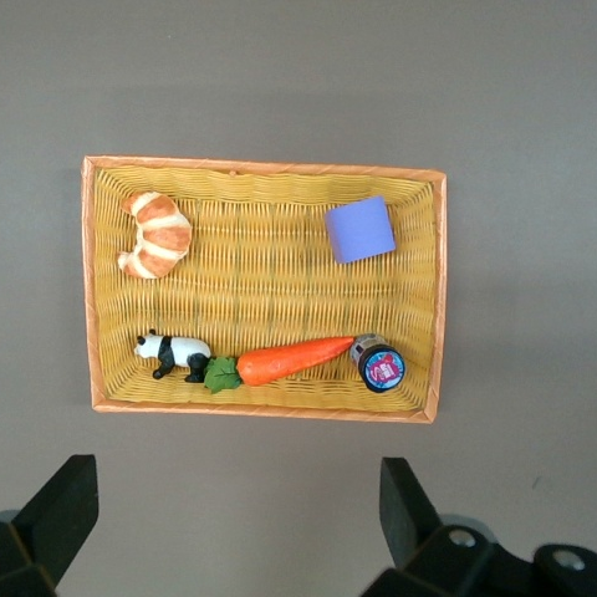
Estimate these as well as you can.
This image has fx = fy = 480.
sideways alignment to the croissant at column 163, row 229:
Left: 108mm.
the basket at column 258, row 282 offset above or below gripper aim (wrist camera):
Up: 50mm.
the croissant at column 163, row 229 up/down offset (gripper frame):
Up: 112mm.
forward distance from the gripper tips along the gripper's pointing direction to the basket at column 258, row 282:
431mm.
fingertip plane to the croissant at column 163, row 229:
383mm.
